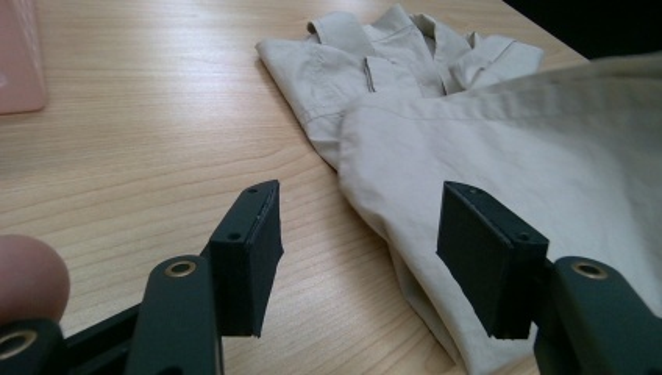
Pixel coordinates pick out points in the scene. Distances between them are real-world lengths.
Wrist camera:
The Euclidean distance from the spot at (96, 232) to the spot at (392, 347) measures 0.130 m.
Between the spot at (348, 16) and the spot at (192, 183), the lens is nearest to the spot at (192, 183).
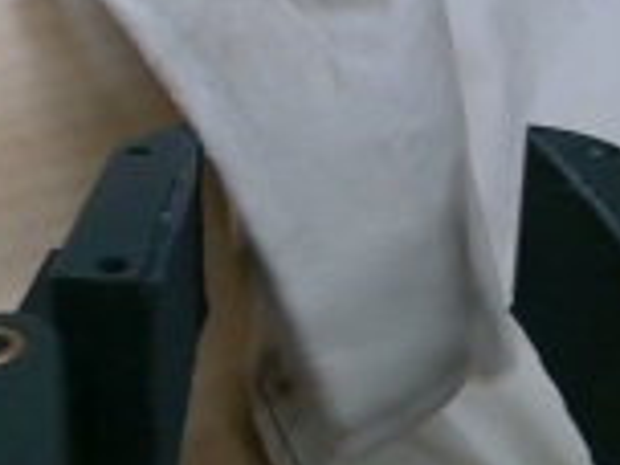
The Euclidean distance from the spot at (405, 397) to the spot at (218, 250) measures 0.044 m.
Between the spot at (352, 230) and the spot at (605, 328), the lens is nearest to the spot at (605, 328).
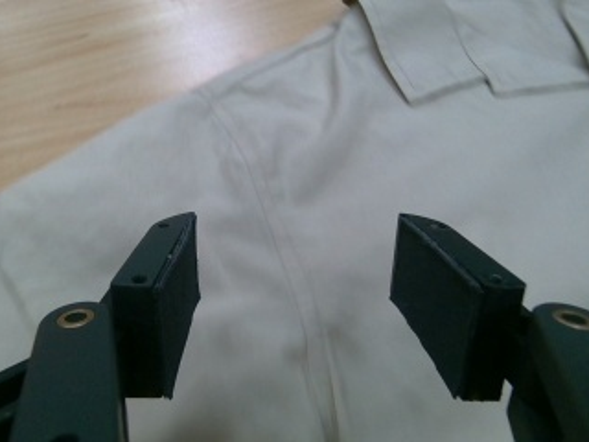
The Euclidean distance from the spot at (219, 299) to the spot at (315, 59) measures 0.139 m.
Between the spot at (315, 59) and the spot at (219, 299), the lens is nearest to the spot at (219, 299).
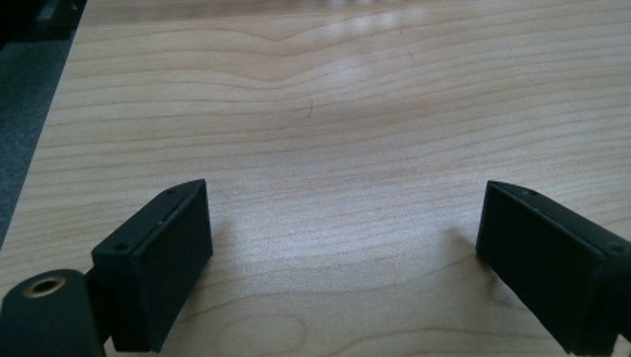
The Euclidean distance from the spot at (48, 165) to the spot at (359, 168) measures 0.113 m.
